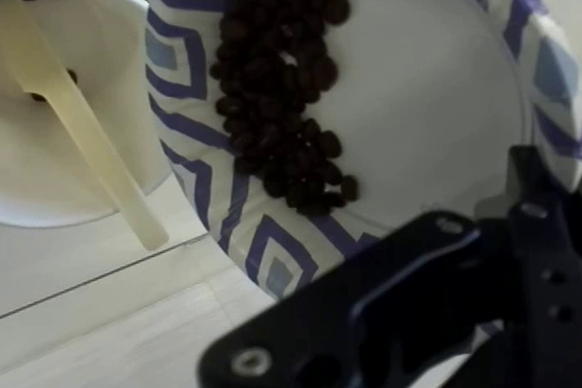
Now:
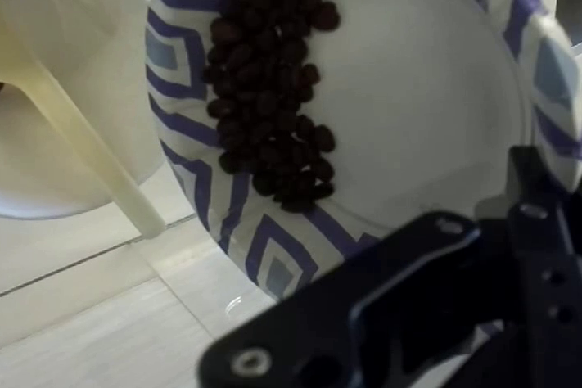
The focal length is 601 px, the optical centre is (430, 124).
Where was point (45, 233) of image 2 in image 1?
[103, 234]
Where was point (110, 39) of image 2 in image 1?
[136, 47]
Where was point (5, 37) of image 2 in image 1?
[36, 48]
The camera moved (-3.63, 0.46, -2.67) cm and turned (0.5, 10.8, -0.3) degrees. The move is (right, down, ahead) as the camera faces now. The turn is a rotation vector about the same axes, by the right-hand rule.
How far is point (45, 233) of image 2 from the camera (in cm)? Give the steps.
In image 1: (103, 234)
Lens distortion: small
Corrected for the turn = (103, 234) rotated by (-0.5, -10.8, 0.3) degrees = (-64, 253)
Disparity in x = -64 - 45 = -109 px
Pixels from centre = -64 - 430 = -494 px
Depth = (focal length × move right - pixels from centre × move ahead) / disparity = (601 × (-3.63) - (-494) × (-2.67)) / (-109) = (-2181.63 - 1318.98) / (-109) = -3500.61 / (-109) = 32.1 cm
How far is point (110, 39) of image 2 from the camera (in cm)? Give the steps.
In image 1: (136, 47)
Lens distortion: small
Corrected for the turn = (136, 47) rotated by (-0.5, -10.8, 0.3) degrees = (-20, 41)
Disparity in x = -20 - 110 = -130 px
Pixels from centre = -20 - 430 = -450 px
Depth = (focal length × move right - pixels from centre × move ahead) / disparity = (601 × (-3.63) - (-450) × (-2.67)) / (-130) = (-2181.63 - 1201.5) / (-130) = -3383.13 / (-130) = 26.0 cm
